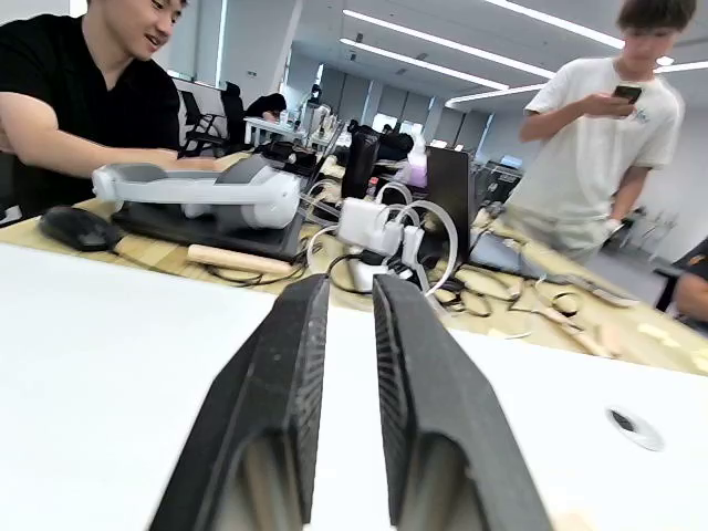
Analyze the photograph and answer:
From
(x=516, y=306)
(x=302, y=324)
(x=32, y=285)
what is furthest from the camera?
(x=516, y=306)

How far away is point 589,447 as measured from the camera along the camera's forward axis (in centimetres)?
31.9

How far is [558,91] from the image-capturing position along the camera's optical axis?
1.17m

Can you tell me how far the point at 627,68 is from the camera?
1.04m

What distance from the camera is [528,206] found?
4.200 feet

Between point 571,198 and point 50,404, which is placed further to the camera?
point 571,198

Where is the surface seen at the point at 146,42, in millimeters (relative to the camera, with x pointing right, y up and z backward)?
(-424, 482, -685)

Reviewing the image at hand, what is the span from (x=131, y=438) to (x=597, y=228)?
1426mm

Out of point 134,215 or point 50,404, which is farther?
point 134,215

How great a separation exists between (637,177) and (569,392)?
1.14 metres

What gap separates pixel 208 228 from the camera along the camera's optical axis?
0.52m

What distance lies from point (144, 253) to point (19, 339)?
0.20 metres

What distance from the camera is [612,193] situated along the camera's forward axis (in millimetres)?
1155

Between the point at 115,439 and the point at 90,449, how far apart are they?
1.4 centimetres

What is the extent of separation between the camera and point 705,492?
0.30m

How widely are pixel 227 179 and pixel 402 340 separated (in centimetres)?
49.5

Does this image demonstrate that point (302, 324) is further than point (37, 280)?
No

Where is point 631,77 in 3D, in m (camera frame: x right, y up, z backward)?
(0.882, 0.630, -1.050)

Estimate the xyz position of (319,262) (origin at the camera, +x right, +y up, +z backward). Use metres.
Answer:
(-0.058, 0.025, -0.570)

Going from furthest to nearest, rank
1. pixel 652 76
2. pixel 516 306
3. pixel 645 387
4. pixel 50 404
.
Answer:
1. pixel 652 76
2. pixel 516 306
3. pixel 645 387
4. pixel 50 404

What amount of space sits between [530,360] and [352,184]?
29.92 inches

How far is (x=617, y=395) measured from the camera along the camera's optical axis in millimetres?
418

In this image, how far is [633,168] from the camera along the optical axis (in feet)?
3.73
